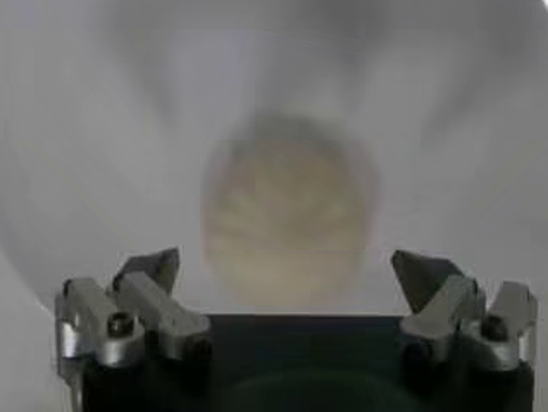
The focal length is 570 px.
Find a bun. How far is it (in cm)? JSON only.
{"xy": [286, 204], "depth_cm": 30.7}
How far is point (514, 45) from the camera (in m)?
0.308
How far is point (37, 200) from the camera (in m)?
0.295
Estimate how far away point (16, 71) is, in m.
0.278
